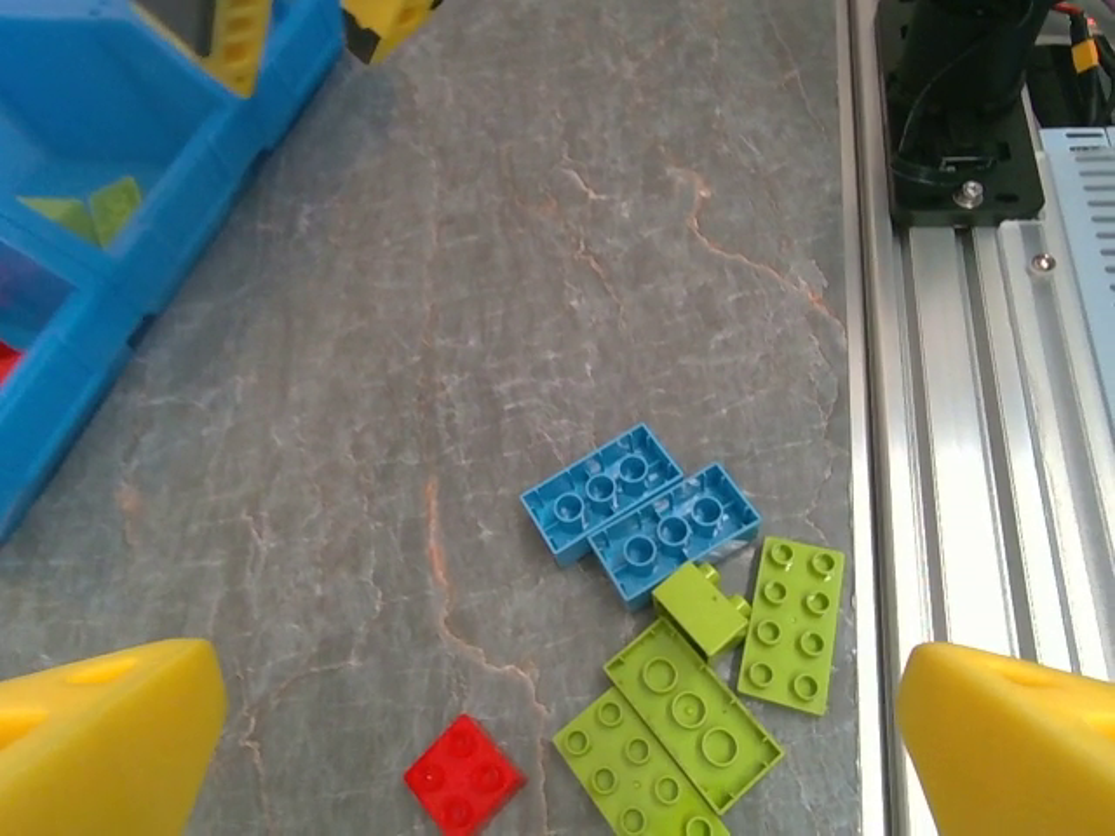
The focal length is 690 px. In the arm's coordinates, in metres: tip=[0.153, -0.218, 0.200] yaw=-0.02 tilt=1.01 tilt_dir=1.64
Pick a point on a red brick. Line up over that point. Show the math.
Red brick: pixel (464, 775)
Where the gripper would land: (638, 775)
Error right in the picture: about -0.063 m
Error up in the picture: about 0.000 m
Picture right, in the arm's axes = (cos(yaw), sin(yaw)) = (cos(-0.02), sin(-0.02)) = (1.000, -0.020)
Picture up, in the arm's axes = (-sin(yaw), cos(yaw)) = (0.020, 1.000)
Move = error right * picture right + error up * picture up = -0.063 * (1.000, -0.020) + 0.000 * (0.020, 1.000) = (-0.063, 0.001) m
Goal = tip + move = (0.153, -0.218) + (-0.063, 0.001) = (0.090, -0.217) m
Length of the move = sqrt((-0.063)^2 + 0.001^2) = 0.063 m
Lined up before the move (within 0.02 m)? 0.063 >= 0.02, so no
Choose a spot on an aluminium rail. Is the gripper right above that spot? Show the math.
Aluminium rail: pixel (976, 349)
Where the gripper would land: (638, 775)
Error right in the picture: about 0.170 m
Error up in the picture: about 0.175 m
Picture right, in the arm's axes = (cos(yaw), sin(yaw)) = (cos(-0.02), sin(-0.02)) = (1.000, -0.020)
Picture up, in the arm's axes = (-sin(yaw), cos(yaw)) = (0.020, 1.000)
Move = error right * picture right + error up * picture up = 0.170 * (1.000, -0.020) + 0.175 * (0.020, 1.000) = (0.174, 0.172) m
Goal = tip + move = (0.153, -0.218) + (0.174, 0.172) = (0.327, -0.046) m
Length of the move = sqrt(0.174^2 + 0.172^2) = 0.245 m
Lined up (within 0.02 m)? 0.245 >= 0.02, so no
